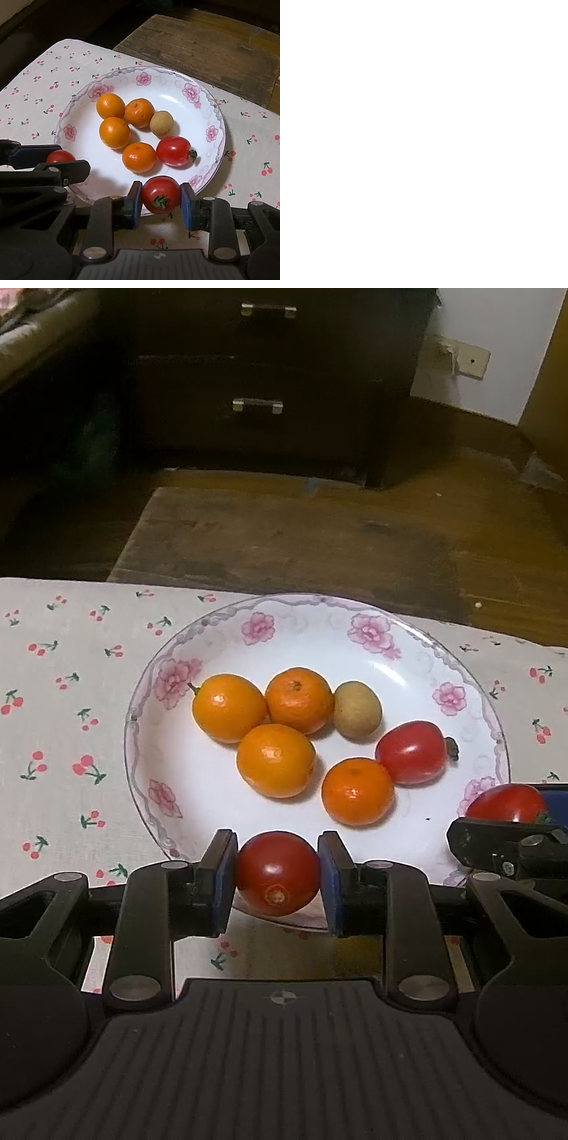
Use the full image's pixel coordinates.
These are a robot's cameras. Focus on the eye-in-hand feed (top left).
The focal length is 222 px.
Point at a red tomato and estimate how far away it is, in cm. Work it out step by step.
Position in the image: (174, 150)
Edges: (156, 152), (196, 152)
Size in the image = 196 - 156 = 40 px
Physical size ≈ 4.1 cm
Depth = focal length × physical size / size in the image = 222 × 4.1 / 40 = 22.8 cm
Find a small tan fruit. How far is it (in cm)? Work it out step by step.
Position in the image: (162, 123)
Edges: (156, 136), (168, 112)
Size in the image = √((168 - 156)² + (136 - 112)²) = 27 px
Physical size ≈ 2.9 cm
Depth = focal length × physical size / size in the image = 222 × 2.9 / 27 = 23.8 cm
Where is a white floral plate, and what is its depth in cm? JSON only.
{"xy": [205, 105], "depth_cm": 25.0}
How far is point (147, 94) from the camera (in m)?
0.28
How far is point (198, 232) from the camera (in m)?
0.20
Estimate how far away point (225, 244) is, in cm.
6.1
